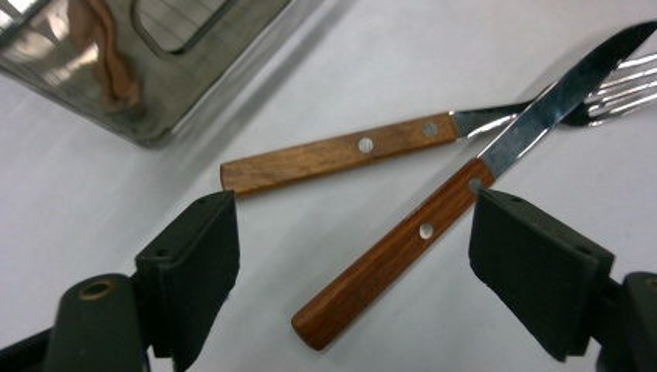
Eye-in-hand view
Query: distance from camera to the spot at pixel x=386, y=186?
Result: The camera is 0.144 m from the spot at pixel x=386, y=186.
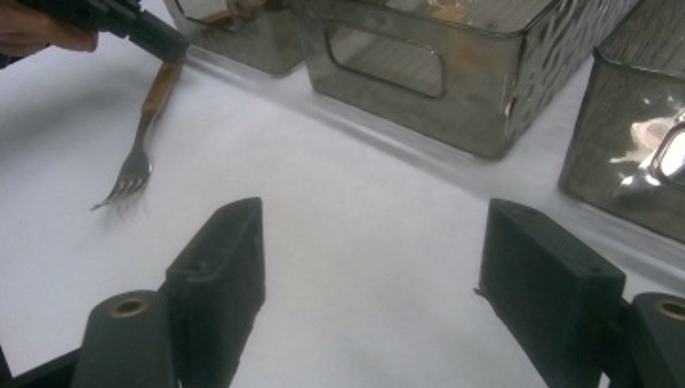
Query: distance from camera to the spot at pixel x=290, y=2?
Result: The camera is 0.253 m from the spot at pixel x=290, y=2.
